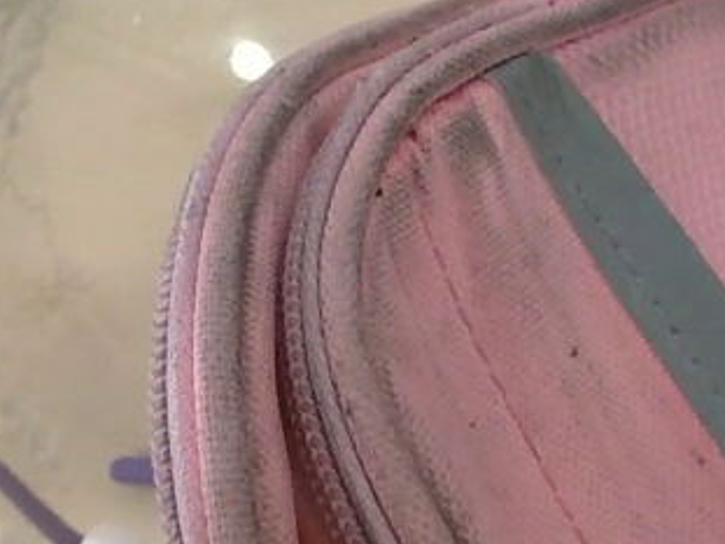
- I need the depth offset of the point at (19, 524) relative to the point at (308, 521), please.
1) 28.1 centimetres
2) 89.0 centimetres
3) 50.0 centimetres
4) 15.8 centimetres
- 3) 50.0 centimetres
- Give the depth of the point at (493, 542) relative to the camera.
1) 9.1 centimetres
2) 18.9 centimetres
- 1) 9.1 centimetres
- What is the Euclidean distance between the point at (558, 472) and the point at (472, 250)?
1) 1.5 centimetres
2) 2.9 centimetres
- 2) 2.9 centimetres
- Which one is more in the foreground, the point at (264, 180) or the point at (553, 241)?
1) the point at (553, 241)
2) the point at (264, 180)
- 2) the point at (264, 180)
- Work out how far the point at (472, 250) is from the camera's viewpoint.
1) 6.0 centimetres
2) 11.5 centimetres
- 2) 11.5 centimetres
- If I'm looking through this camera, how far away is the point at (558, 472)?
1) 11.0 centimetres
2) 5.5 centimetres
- 1) 11.0 centimetres
